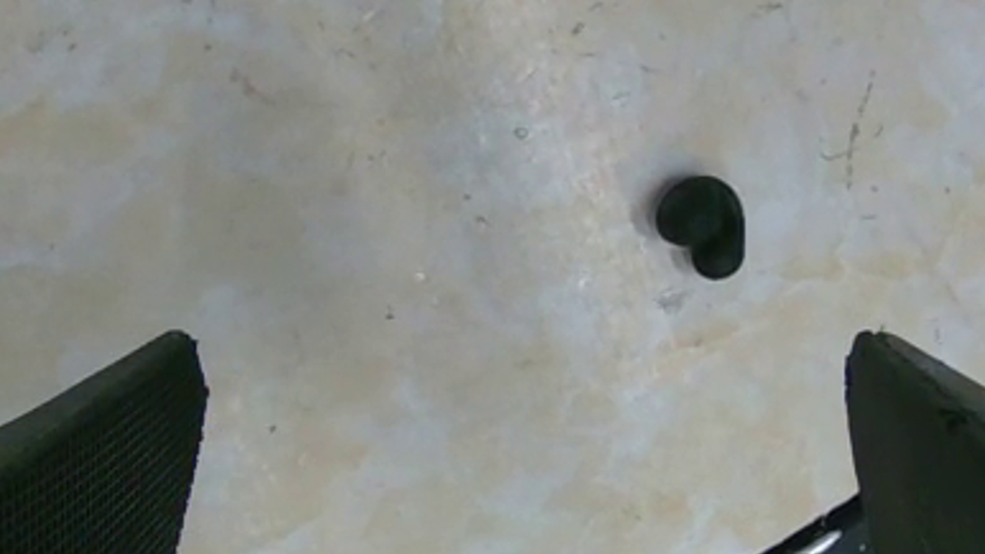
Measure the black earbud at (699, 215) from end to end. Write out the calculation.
Actual span ≈ 2.5 cm
Opposite edges: (699, 174), (699, 274)
Span in pixels = 274 - 174 = 100 px
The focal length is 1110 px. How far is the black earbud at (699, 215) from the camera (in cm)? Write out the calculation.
Depth = focal length × actual span / span in pixels = 1110 × 2.5 / 100 = 27.8 cm
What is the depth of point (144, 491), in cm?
12.4
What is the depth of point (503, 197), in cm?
26.5
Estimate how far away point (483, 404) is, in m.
0.269
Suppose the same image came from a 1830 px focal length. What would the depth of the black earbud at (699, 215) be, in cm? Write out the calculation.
Depth = focal length × actual span / span in pixels = 1830 × 2.5 / 100 = 45.8 cm
